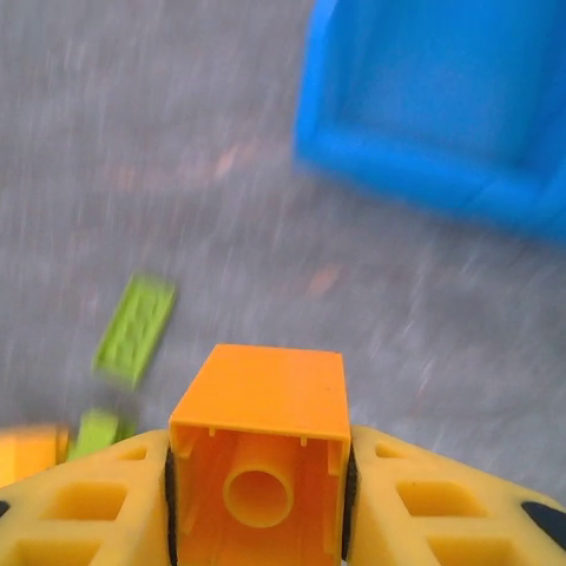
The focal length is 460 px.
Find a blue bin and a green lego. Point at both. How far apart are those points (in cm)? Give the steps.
Blue bin: at (475, 109), depth ≈ 32.4 cm
Green lego: at (137, 323), depth ≈ 30.0 cm
Offset across the image ≈ 27.6 cm
Depth offset = 32.4 − 30.0 = 2.4 cm
Straight-line distance = √(offset across the image² + depth offset²) = √(27.6² + 2.4²) = 27.7 cm
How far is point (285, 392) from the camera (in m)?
0.090
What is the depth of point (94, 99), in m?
0.365
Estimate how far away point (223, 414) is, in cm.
8.1
